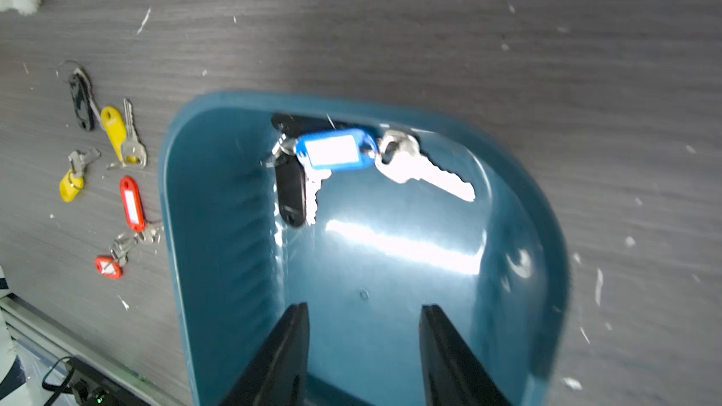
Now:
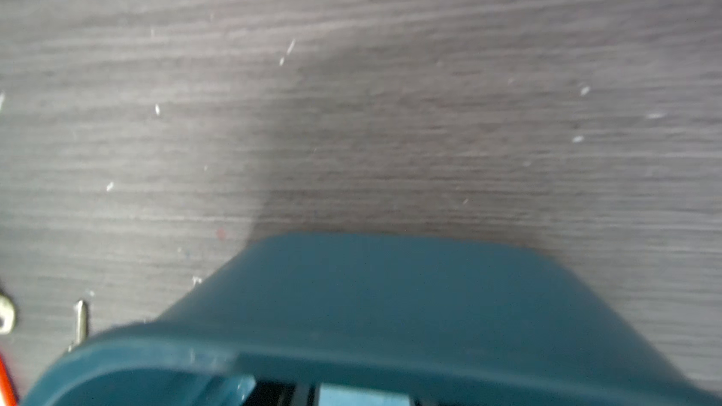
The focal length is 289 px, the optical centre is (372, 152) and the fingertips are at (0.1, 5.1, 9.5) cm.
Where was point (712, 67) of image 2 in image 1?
out of view
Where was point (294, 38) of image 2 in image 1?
out of view
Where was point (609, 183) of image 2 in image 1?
[527, 83]
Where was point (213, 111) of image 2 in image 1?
[267, 21]
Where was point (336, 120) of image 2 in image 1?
[342, 29]
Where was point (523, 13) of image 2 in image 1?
out of view
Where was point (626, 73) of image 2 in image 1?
out of view
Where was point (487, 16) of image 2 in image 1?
out of view
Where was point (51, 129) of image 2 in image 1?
[174, 32]
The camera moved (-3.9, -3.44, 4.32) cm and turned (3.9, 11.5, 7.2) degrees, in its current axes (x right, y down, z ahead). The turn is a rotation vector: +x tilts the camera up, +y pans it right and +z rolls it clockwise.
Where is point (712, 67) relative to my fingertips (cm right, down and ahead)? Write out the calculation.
In image 1: out of view, so can't triangulate
Depth by eye: about 8.1 cm
Right of the camera: about 9.5 cm
Down from the camera: about -2.2 cm
From the fingertips = (right, down, depth) - fingertips = (9.5, -2.2, 8.1) - (0.1, 5.1, 9.5) = (9.4, -7.3, -1.4) cm
If I closed now, would that point be between the fingertips? no
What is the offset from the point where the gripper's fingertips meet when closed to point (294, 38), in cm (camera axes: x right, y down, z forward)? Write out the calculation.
In image 1: out of view, so can't triangulate
Depth by eye: about 9.9 cm
Right of the camera: about -2.7 cm
Down from the camera: about -3.7 cm
From the fingertips = (right, down, depth) - fingertips = (-2.7, -3.7, 9.9) - (0.1, 5.1, 9.5) = (-2.8, -8.8, 0.4) cm
If I closed now, would that point be between the fingertips? no
